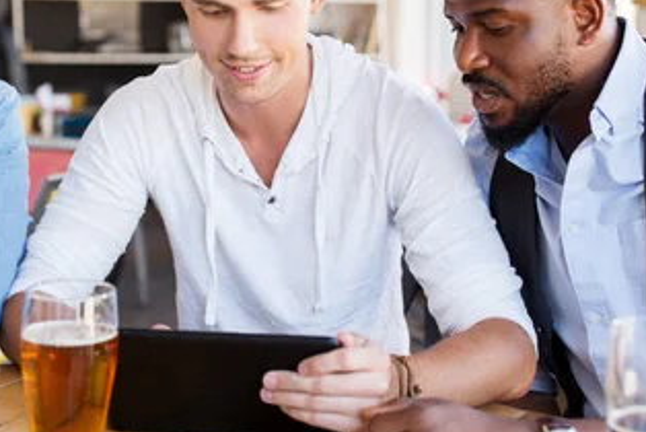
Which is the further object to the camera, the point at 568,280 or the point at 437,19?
the point at 437,19

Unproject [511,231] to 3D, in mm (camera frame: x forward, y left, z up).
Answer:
(1745, -295, -23)

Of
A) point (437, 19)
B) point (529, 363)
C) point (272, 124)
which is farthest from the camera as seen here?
point (437, 19)

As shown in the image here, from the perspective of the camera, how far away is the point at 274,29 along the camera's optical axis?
170 cm

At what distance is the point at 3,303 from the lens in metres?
1.67

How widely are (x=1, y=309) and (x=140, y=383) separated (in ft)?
1.64

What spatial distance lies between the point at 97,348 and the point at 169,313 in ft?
12.7

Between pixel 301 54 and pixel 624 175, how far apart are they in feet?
1.79

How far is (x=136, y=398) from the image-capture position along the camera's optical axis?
1.27 meters

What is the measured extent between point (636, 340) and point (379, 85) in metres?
1.00

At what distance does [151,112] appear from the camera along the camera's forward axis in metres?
1.88

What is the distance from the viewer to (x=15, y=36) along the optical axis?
22.6 ft

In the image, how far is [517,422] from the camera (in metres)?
1.17

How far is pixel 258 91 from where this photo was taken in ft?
5.66

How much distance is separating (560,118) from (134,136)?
71cm

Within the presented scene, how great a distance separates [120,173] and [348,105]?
403 mm

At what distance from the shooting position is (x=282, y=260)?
187 cm

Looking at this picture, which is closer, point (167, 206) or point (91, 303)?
point (91, 303)

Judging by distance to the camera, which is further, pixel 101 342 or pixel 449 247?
pixel 449 247

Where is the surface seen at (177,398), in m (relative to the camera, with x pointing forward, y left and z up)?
(1.26, 0.17, -0.21)

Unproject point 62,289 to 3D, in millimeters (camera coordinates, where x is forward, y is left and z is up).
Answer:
(1100, 263, -74)

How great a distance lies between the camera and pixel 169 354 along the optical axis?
125 cm

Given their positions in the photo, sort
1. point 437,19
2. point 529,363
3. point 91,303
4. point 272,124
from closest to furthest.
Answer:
1. point 91,303
2. point 529,363
3. point 272,124
4. point 437,19
